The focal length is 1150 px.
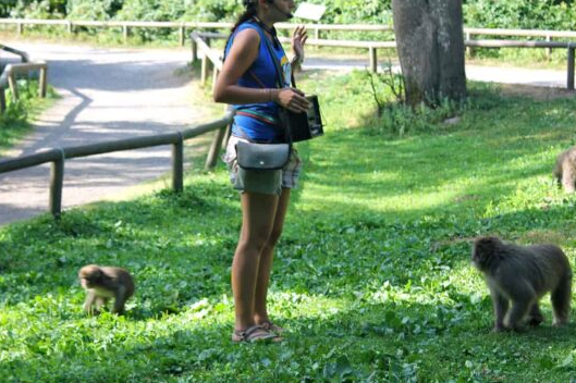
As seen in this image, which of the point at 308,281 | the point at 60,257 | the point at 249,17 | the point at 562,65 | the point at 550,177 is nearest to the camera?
the point at 249,17

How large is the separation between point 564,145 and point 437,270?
27.0ft

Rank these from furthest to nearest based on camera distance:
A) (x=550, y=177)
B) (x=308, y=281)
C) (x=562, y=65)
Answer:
(x=562, y=65)
(x=550, y=177)
(x=308, y=281)

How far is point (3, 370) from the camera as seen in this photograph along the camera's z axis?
294 inches

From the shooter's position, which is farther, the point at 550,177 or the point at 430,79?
the point at 430,79

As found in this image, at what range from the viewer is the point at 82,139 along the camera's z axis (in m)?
22.8

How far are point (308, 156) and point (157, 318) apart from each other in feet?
35.7

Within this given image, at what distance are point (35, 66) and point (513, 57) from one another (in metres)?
12.2

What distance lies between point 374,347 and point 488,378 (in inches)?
39.3

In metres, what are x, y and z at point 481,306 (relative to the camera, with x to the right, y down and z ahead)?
(1.46, 0.87, 8.70)

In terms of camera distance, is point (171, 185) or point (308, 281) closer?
point (308, 281)

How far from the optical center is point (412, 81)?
22631 millimetres

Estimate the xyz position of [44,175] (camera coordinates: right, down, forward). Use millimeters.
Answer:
(-4126, -267, 19417)

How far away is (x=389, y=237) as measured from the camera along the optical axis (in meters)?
12.7

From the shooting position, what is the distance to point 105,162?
826 inches

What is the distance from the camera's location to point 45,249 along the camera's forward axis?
13054mm

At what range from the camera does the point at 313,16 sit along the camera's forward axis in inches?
707

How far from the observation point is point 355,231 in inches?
523

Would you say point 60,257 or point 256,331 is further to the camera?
point 60,257

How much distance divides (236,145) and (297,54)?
912mm

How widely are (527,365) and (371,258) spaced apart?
4.61 m

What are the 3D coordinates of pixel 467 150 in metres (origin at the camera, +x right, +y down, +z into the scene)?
(3.00, -0.68, 19.21)

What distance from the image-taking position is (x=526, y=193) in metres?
14.8
